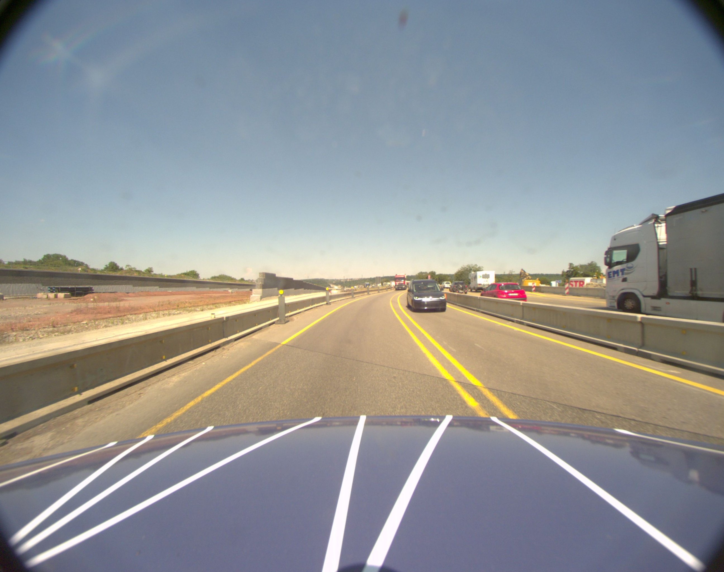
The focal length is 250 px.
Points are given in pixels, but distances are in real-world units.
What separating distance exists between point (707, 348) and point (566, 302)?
17484 millimetres

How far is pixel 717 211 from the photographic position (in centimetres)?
754

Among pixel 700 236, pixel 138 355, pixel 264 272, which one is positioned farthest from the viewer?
pixel 264 272

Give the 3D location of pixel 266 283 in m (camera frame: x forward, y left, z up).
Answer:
(45.71, 17.47, 0.94)

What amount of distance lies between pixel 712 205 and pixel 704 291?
259 cm

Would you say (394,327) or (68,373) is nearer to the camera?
(68,373)

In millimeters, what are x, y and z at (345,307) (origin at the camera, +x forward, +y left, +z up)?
(19889, 1432, -1422)

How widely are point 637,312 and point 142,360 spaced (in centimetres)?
1601

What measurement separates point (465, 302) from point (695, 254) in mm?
8601

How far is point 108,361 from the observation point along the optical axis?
3.87m

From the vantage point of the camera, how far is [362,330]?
9.56 m

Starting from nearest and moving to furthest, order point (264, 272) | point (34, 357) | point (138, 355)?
point (138, 355)
point (34, 357)
point (264, 272)

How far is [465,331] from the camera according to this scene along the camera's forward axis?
29.1 ft

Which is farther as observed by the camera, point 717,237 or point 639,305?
point 639,305

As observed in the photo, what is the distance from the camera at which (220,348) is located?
6755mm

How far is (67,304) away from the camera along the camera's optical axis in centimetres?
3318

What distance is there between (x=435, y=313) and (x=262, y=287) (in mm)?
36632

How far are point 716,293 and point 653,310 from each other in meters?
2.13

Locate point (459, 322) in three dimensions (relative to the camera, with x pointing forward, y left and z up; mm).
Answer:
(10786, -4091, -1424)

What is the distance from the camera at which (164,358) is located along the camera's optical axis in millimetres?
4988

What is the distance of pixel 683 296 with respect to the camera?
29.6 ft

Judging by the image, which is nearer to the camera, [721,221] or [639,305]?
[721,221]

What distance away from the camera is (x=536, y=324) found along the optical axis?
817 centimetres
